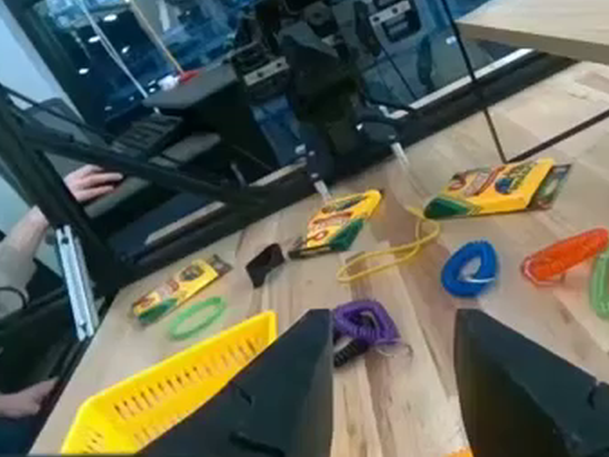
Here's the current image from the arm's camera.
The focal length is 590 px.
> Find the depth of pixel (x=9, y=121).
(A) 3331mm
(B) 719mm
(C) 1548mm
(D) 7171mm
B
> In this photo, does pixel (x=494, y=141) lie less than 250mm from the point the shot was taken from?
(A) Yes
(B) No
B
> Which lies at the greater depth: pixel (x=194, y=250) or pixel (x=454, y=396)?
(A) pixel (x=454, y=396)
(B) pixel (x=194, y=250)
B
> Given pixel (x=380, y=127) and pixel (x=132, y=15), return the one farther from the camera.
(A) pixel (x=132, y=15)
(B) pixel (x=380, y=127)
A
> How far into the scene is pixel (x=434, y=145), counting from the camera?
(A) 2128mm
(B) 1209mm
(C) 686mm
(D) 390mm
C
